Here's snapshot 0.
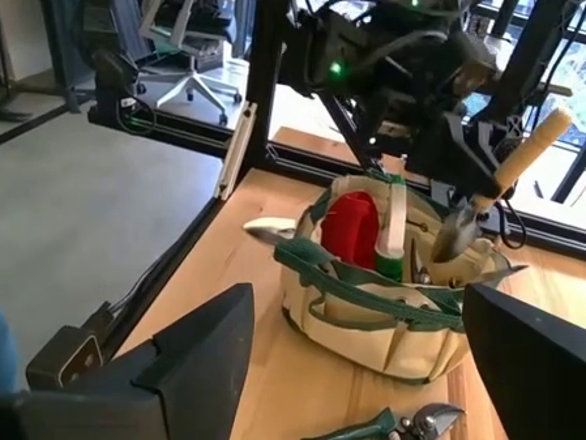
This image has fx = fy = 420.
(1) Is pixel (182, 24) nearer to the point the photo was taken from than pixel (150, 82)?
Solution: Yes
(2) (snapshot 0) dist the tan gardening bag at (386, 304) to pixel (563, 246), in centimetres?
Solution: 48.4 centimeters
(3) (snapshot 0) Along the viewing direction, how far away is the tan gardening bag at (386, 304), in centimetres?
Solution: 32.4 centimeters
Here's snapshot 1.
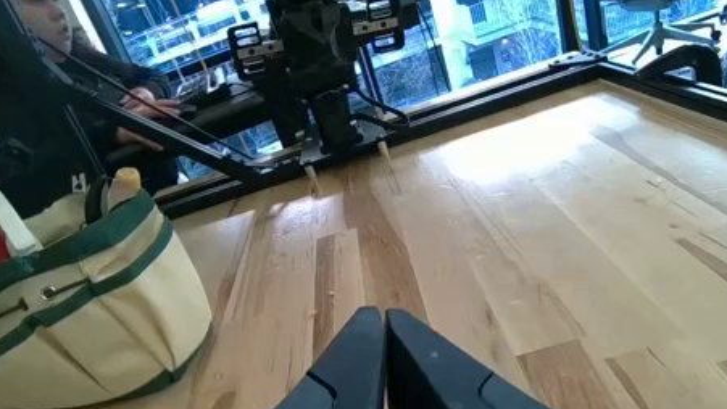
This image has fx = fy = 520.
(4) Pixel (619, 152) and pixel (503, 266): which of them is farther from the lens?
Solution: Pixel (619, 152)
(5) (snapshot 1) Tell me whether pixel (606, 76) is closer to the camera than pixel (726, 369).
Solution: No
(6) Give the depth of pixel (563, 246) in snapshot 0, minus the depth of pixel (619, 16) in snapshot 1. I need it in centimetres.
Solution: -280.7 centimeters
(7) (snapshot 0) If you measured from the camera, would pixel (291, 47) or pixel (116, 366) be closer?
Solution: Pixel (116, 366)
